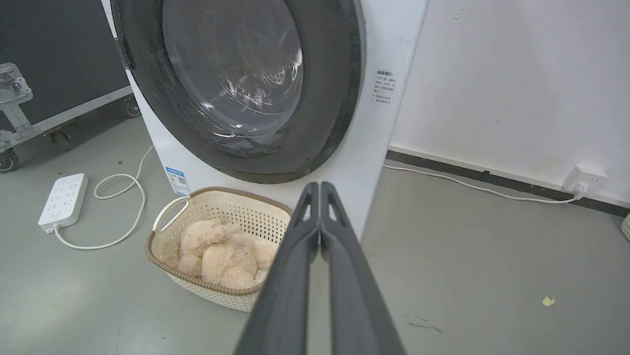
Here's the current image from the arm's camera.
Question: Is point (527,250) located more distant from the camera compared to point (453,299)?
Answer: Yes

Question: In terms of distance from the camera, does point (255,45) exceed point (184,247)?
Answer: No

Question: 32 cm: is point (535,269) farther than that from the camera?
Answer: Yes

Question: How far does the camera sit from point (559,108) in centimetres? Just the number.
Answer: 71.9

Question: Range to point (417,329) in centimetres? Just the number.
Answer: 53.6

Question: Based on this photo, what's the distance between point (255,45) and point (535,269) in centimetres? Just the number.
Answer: 91.1

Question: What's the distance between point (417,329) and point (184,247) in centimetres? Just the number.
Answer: 56.2

